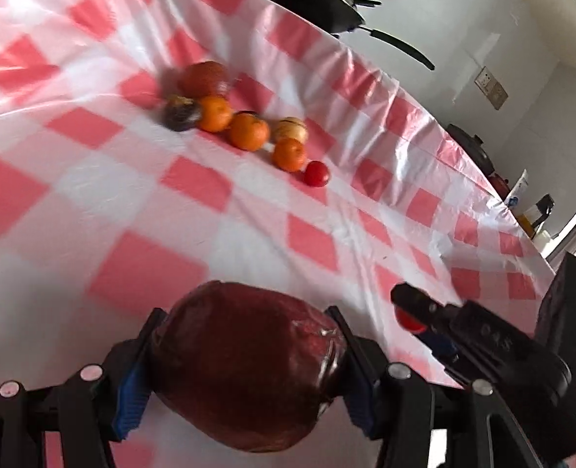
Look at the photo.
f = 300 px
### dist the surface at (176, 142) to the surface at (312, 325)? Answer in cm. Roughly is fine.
24 centimeters

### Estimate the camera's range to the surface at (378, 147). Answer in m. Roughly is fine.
0.44 meters

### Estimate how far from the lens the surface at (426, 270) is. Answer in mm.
424 millimeters

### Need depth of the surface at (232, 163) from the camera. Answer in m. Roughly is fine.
0.30 meters

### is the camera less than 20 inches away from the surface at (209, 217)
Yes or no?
Yes

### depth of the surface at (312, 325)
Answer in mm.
85 millimeters

